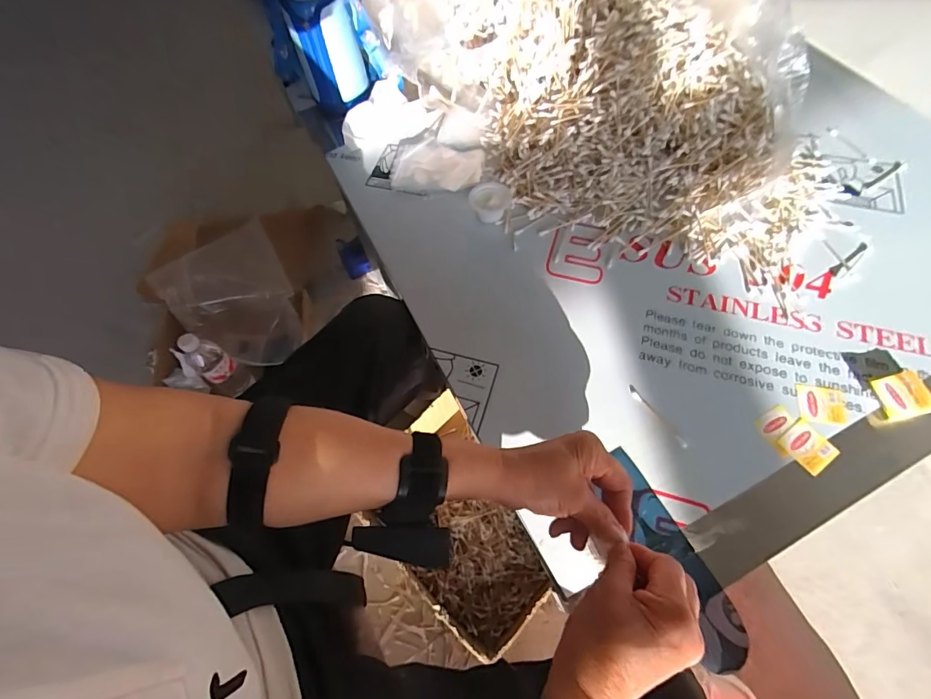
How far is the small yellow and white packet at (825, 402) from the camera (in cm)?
46.1
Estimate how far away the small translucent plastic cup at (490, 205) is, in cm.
59.2
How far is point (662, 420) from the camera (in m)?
0.461
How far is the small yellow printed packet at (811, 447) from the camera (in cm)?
44.0
